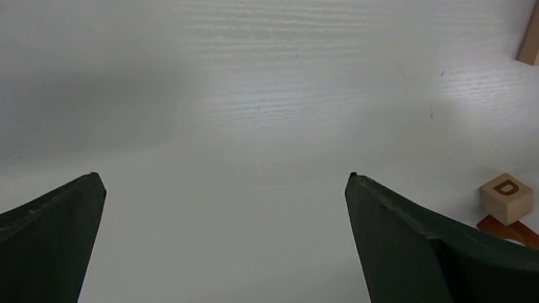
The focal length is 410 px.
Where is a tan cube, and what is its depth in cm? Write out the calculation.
Location: (507, 199)
Endpoints: (494, 216), (518, 181)
Span in pixels = sqrt((518 - 494)^2 + (216 - 181)^2) = 42 px
Real span ≈ 3.9 cm
Distance = focal length * real span / span in pixels = 410 * 3.9 / 42 = 38.1 cm
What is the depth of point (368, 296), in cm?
40.5
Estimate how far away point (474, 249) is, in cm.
7.7
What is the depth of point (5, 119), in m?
0.225
